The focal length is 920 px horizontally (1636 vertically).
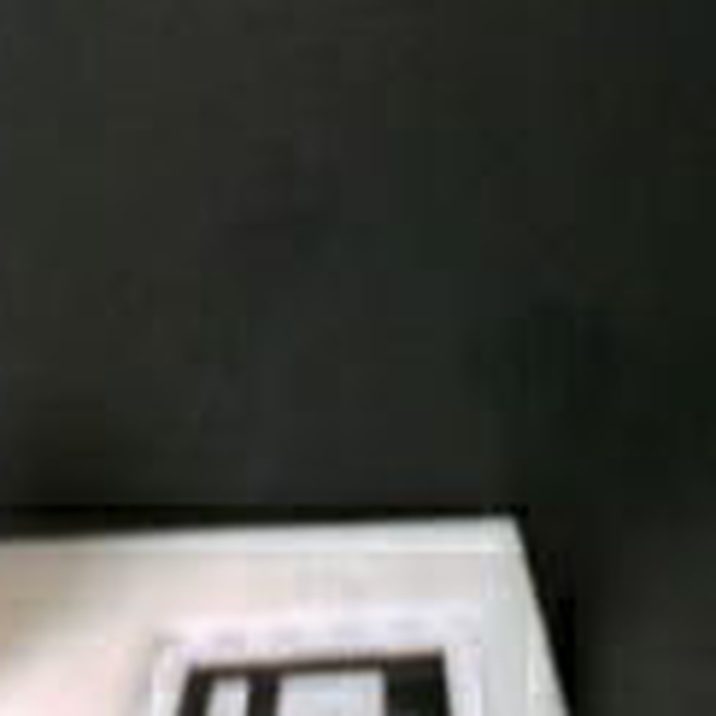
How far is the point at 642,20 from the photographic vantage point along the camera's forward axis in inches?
3.58

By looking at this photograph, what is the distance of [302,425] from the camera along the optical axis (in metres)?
0.098

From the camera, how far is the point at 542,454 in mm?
97

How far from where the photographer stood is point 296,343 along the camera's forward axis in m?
0.097

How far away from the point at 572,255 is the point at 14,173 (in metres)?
0.057

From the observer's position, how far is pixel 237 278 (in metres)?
0.096

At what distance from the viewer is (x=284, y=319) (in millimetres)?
96

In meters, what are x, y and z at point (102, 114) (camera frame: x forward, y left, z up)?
(0.094, 0.026, 0.014)

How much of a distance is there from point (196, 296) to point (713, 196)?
5.3 centimetres

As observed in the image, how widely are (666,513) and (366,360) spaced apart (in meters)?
0.033

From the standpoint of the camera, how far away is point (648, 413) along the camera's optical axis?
0.316 feet

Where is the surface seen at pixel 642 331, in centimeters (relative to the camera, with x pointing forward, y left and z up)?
(9.5, -3.0, 0.2)

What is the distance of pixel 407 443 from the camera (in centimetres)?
9.8

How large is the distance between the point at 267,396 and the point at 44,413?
0.077 feet

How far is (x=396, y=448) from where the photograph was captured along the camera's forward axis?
0.320 feet

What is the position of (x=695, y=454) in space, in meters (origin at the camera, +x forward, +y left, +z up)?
(0.097, -0.036, -0.006)
